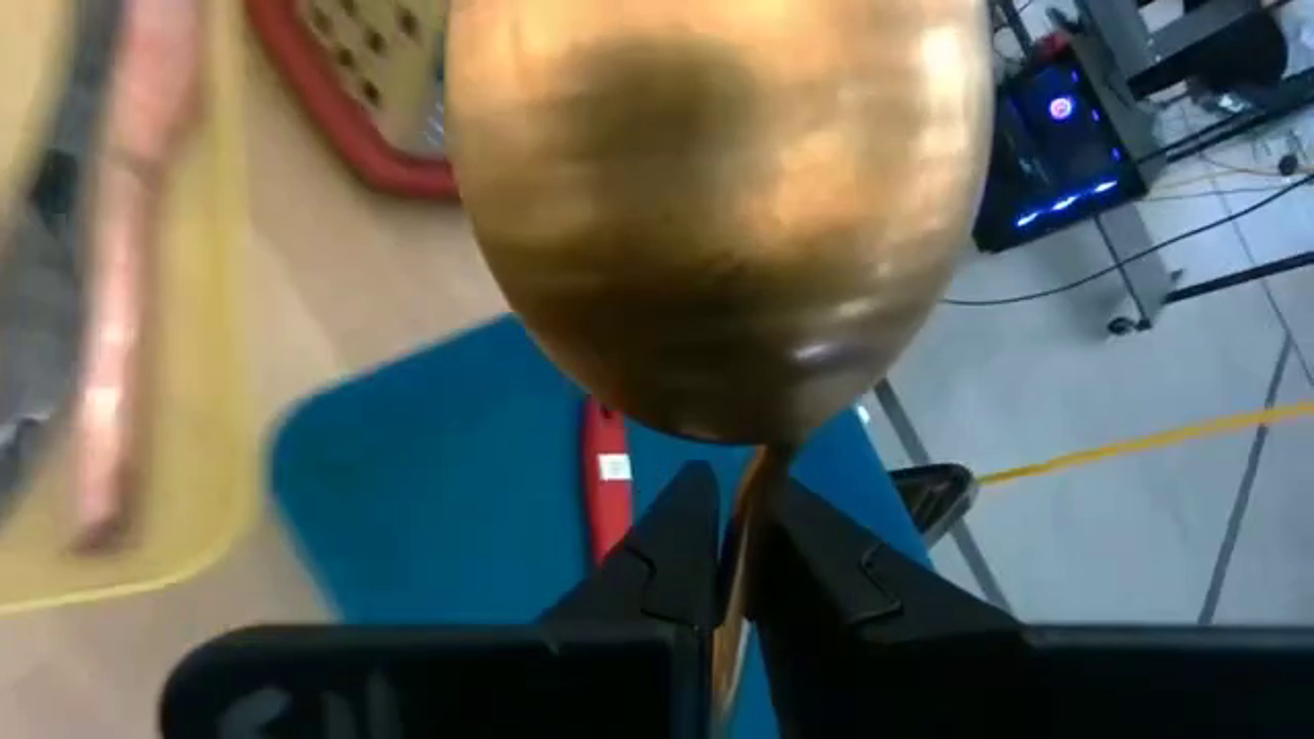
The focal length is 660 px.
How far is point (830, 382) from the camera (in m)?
0.072
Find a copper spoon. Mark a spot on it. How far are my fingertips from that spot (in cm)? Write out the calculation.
Where the fingertips would meet: at (725, 485), depth: about 10.9 cm
Copper spoon: at (713, 206), depth: about 6.2 cm
Forward = object depth - fingertip depth = 6.2 - 10.9 = -4.7 cm
Right of the fingertips: about -0.6 cm
Down from the fingertips: about -3.4 cm
Distance = sqrt(forward^2 + right^2 + down^2) = sqrt((-4.7)^2 + (-0.6)^2 + (-3.4)^2) = 5.8 cm
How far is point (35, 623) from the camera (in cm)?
16.8
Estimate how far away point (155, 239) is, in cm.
20.2
